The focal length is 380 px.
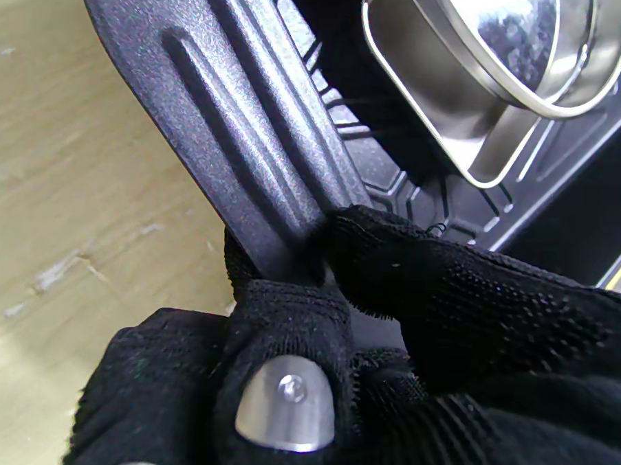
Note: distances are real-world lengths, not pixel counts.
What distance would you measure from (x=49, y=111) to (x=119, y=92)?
0.036 m

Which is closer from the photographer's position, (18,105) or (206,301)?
(18,105)

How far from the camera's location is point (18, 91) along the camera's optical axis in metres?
0.203

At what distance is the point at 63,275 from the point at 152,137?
0.099 m

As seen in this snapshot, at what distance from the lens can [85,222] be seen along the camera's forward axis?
0.238 m

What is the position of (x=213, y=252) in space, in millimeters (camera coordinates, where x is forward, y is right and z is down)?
(291, -71, 15)

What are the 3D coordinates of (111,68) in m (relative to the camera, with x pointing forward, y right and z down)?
(0.220, -0.109, -0.091)

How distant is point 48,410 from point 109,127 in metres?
0.190

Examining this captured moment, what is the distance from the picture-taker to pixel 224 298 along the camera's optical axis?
1.016 feet

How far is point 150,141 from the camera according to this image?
0.797ft

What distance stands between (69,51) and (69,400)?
22.0 cm

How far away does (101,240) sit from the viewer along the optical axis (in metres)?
0.247

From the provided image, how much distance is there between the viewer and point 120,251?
0.254 m

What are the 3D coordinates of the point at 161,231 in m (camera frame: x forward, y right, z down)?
(0.265, -0.099, -0.001)

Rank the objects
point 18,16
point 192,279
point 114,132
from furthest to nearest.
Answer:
1. point 192,279
2. point 114,132
3. point 18,16

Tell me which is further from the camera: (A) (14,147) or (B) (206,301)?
(B) (206,301)

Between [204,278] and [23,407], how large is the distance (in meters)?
0.133

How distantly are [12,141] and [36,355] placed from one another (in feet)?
0.427

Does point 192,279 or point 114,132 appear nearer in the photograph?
point 114,132

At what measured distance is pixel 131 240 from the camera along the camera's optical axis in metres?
0.256

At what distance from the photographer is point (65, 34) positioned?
20.5cm

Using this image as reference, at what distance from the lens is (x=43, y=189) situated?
221 millimetres

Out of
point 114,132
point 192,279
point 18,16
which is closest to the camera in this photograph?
point 18,16
